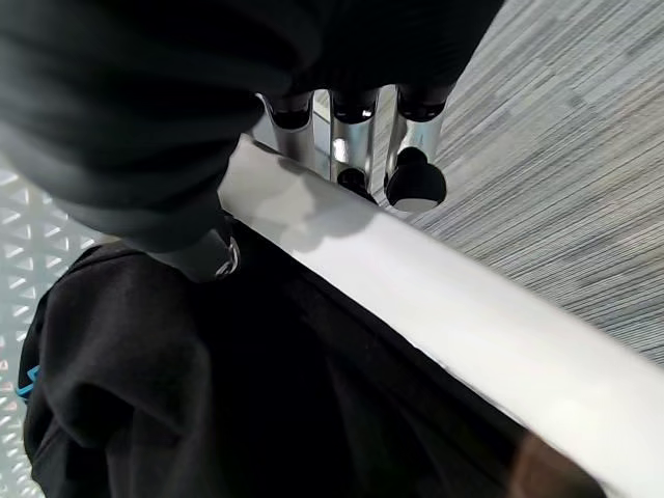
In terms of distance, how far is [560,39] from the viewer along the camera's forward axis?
786 mm

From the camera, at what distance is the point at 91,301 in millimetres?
130

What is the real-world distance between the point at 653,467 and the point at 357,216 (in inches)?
3.76

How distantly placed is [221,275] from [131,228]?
3.9 centimetres

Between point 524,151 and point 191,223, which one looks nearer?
point 191,223

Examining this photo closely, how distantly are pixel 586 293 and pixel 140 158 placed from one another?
0.747 m

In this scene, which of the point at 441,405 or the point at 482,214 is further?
the point at 482,214

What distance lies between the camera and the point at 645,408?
78mm

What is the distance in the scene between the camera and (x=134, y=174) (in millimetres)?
72

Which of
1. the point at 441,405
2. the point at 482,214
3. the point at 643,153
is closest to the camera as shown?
the point at 441,405

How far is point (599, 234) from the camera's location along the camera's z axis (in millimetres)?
606

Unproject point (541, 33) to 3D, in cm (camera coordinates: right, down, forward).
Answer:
(58.0, -59.7, 84.1)

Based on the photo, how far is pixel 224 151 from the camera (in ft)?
0.271

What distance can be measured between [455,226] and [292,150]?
82.8cm

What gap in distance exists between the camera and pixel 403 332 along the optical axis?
0.105 meters

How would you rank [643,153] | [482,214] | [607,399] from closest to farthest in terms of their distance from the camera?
1. [607,399]
2. [643,153]
3. [482,214]

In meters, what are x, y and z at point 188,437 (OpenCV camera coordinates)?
(-0.042, 0.057, 0.109)

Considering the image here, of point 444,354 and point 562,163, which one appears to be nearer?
point 444,354

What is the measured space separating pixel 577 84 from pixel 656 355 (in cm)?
58.6

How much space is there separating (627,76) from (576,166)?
0.652ft

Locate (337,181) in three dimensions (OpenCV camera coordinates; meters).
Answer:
(0.008, -0.031, 0.120)

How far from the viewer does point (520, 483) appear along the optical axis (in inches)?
3.69

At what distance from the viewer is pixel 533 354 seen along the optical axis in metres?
0.089
